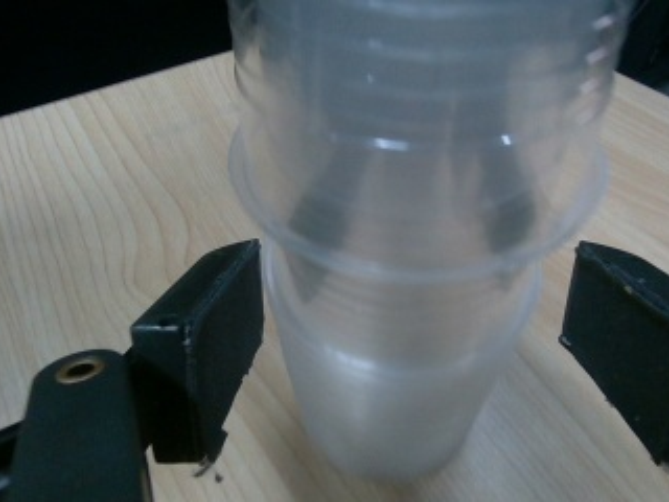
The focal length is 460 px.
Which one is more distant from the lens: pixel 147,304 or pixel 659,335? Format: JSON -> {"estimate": "pixel 147,304"}
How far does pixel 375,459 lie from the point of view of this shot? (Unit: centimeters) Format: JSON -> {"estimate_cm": 14.9}
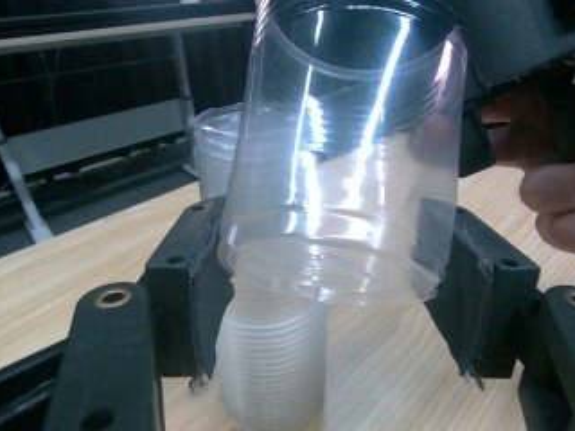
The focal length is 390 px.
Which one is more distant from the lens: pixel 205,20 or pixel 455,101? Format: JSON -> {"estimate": "pixel 205,20"}
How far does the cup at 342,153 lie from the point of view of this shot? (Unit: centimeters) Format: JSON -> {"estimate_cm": 7.5}
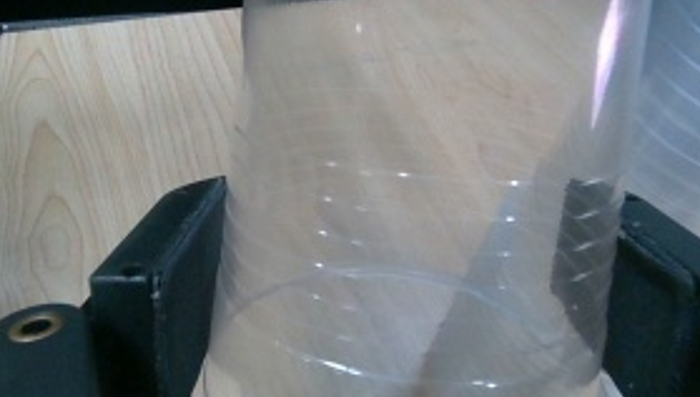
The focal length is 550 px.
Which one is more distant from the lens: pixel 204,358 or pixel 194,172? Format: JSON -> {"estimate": "pixel 194,172"}
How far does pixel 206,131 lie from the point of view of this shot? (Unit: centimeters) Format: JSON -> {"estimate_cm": 29.7}
